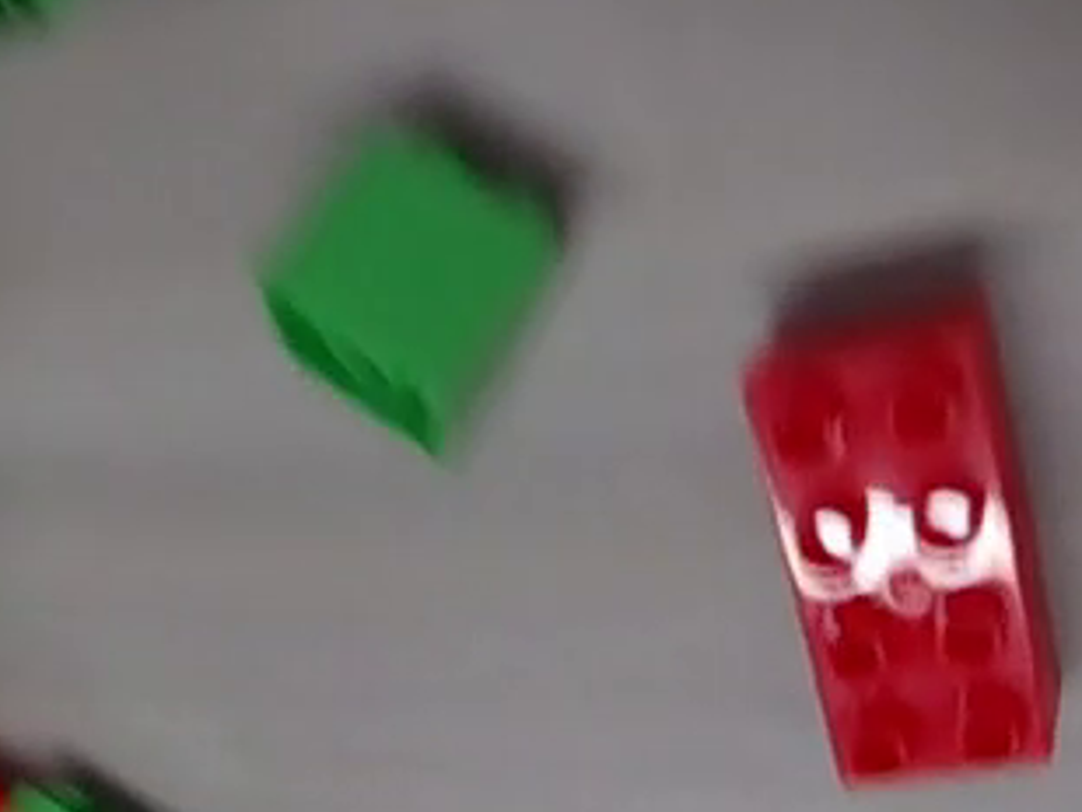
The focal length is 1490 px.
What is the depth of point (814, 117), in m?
0.193
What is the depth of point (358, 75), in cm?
21.8
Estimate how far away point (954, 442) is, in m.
0.175
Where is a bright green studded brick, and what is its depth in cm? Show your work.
Location: (407, 278)
Opposite edges: (307, 211), (513, 343)
Size in the image = sqrt((513 - 307)^2 + (343 - 211)^2) = 245 px
Actual size ≈ 3.3 cm
Distance from the camera = focal length * actual size / size in the image = 1490 * 3.3 / 245 = 20.1 cm
